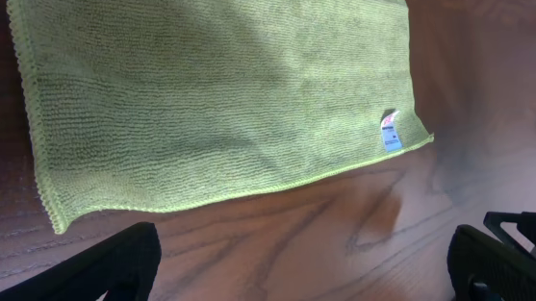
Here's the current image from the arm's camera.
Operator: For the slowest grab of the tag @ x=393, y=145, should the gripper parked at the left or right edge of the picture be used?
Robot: left
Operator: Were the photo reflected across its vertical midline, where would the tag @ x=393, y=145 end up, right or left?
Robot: left
